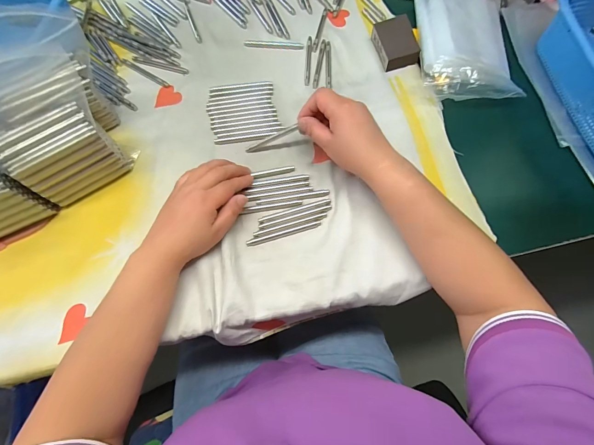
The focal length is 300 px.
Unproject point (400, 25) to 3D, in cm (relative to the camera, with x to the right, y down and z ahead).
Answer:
(15.5, -29.6, 45.3)

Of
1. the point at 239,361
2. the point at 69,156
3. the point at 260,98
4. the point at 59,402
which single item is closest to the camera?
the point at 59,402

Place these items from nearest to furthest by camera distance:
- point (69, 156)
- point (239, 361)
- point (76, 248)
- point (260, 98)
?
point (69, 156) < point (76, 248) < point (260, 98) < point (239, 361)

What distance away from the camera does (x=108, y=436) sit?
10.66 inches

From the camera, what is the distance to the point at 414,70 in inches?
18.05

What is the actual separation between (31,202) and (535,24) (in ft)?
2.437

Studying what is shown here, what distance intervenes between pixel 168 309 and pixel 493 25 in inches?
24.49

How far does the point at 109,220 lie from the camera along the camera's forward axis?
379 millimetres

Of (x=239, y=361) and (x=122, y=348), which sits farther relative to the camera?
(x=239, y=361)

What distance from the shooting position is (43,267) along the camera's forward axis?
366mm

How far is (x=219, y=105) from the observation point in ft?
1.452

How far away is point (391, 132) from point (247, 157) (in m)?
0.206

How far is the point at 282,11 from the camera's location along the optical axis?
506mm

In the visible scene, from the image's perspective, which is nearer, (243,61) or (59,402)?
(59,402)

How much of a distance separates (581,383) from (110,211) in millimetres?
490

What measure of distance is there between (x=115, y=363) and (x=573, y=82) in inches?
25.57

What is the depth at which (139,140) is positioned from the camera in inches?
16.71

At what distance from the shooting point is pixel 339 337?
1.664ft

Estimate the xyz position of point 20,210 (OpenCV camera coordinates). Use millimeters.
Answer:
(-323, -14, 352)

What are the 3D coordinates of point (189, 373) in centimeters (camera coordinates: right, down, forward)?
(-17.6, 24.7, 49.4)

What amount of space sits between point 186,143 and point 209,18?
0.248m

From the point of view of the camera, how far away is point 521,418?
19.5 cm

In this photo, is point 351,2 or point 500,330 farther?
point 351,2
